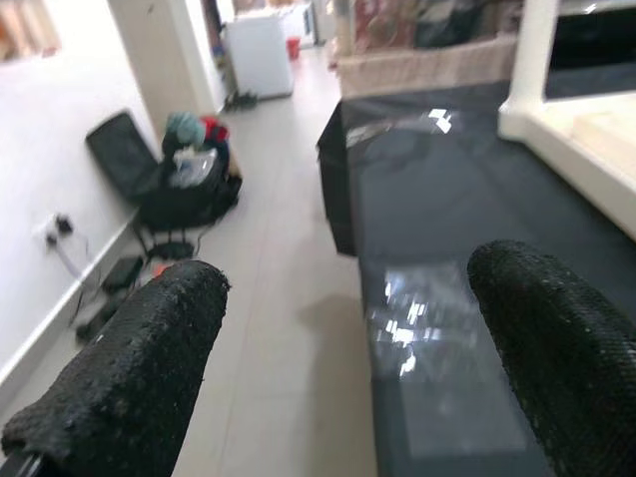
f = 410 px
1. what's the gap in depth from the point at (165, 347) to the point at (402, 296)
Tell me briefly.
About 271 mm further away.
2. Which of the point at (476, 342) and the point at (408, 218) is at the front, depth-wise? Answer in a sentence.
The point at (476, 342) is in front.
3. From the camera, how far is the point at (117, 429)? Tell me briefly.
Maybe 58 mm.
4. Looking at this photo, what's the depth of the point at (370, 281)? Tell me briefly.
Roughly 365 mm from the viewpoint.
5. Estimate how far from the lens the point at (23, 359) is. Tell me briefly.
1231 mm, roughly.
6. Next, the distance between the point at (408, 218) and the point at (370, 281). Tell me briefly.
Best guess: 110 mm.
